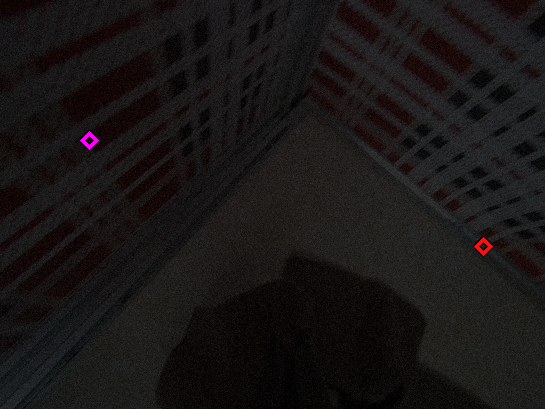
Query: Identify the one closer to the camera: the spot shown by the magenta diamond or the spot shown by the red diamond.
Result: The spot shown by the magenta diamond.
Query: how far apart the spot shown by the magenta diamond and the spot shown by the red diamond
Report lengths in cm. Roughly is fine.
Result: 60 cm.
